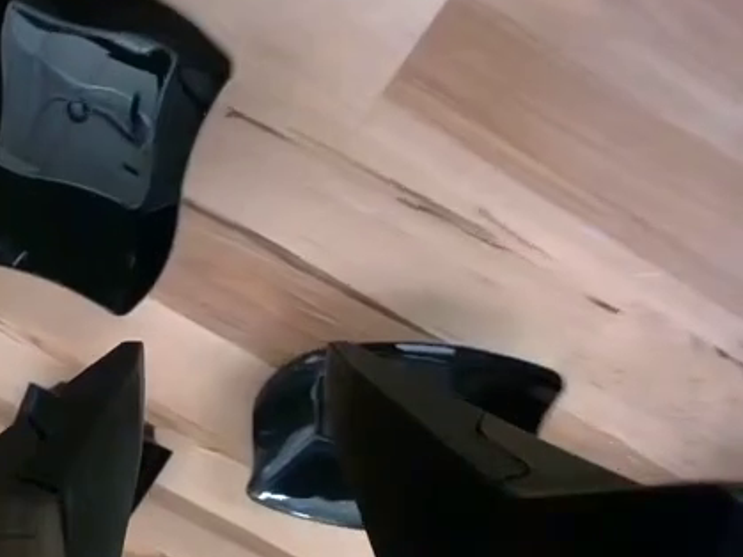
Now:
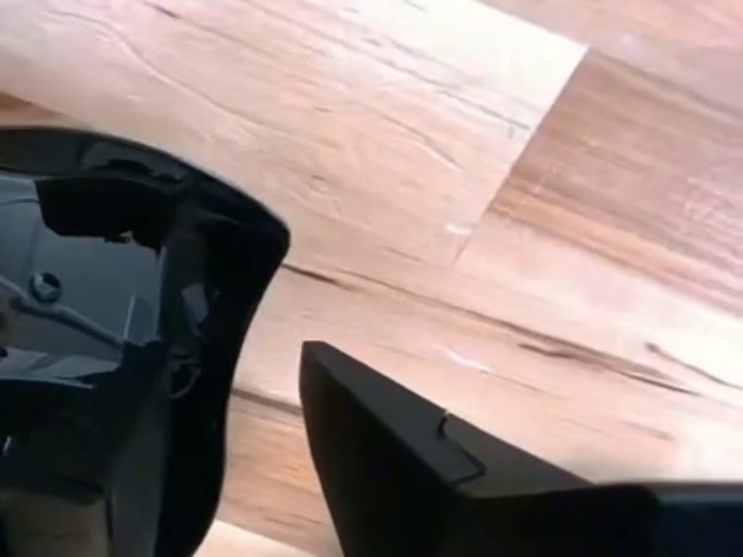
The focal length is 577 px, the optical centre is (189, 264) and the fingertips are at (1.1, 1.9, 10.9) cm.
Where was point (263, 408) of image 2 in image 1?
[216, 225]
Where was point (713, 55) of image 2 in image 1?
[535, 3]
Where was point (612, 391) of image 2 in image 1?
[456, 242]
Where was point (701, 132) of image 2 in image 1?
[524, 55]
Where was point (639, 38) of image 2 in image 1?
out of view
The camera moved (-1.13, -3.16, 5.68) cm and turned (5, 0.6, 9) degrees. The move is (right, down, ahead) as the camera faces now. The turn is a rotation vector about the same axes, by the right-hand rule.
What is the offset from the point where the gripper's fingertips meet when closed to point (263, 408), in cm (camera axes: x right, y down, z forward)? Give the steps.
Match in image 1: (216, 225)
Lens distortion: small
Without the rotation = (216, 225) rotated by (-5, -0.6, -9) degrees = (207, 272)
Disparity in y = 272 - 408 = -136 px
Pixels from centre = 272 - 264 = 8 px
Depth = (focal length * move down - pixels from centre * move ahead) / disparity = (577 * (-3.16) - 8 * 5.68) / (-136) = (-1823.32 - 45.44) / (-136) = -1868.76 / (-136) = 13.7 cm
Right of the camera = (x - centre x) * depth / focal length = (263 - 189) * 13.7 / 577 = 1.8 cm
Down from the camera = (y - centre y) * depth / focal length = (408 - 264) * 13.7 / 577 = 3.4 cm
From the fingertips = (right, down, depth) - fingertips = (1.8, 3.4, 13.7) - (1.1, 1.9, 10.9) = (0.7, 1.5, 2.8) cm
Between the fingers? no
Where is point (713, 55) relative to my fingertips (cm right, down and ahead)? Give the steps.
Match in image 1: (535, 3)
Lens distortion: small
Without the rotation = (535, 3) rotated by (-5, -0.6, -9) degrees = (475, 15)
Disparity in x = 475 - 713 = -238 px
Pixels from centre = 475 - 189 = 286 px
Depth = (focal length * move right - pixels from centre * move ahead) / disparity = (577 * (-1.13) - 286 * 5.68) / (-238) = (-652.01 - 1624.48) / (-238) = -2276.49 / (-238) = 9.6 cm
Right of the camera = (x - centre x) * depth / focal length = (713 - 189) * 9.6 / 577 = 8.7 cm
Down from the camera = (y - centre y) * depth / focal length = (55 - 264) * 9.6 / 577 = -3.5 cm
From the fingertips = (right, down, depth) - fingertips = (8.7, -3.5, 9.6) - (1.1, 1.9, 10.9) = (7.6, -5.4, -1.3) cm
Between the fingers? no
